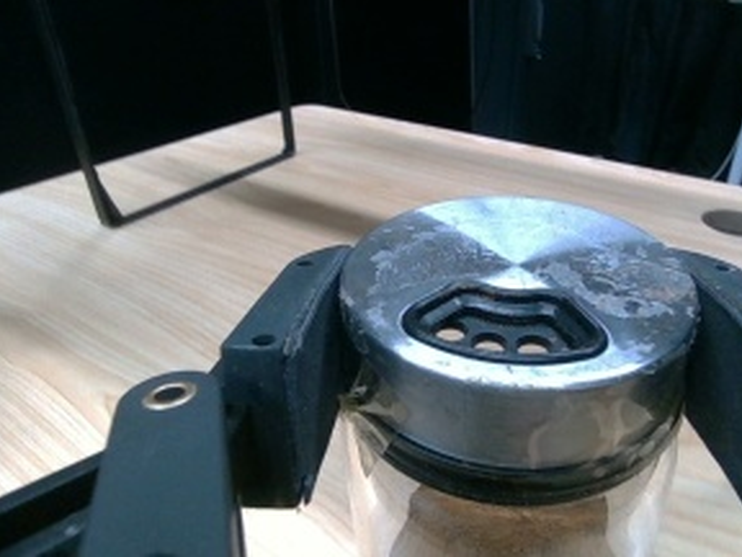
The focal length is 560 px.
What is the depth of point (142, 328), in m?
0.316
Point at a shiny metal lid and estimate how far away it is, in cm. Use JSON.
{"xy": [521, 302], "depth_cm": 8.3}
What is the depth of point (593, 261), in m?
0.091
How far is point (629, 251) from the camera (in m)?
0.094
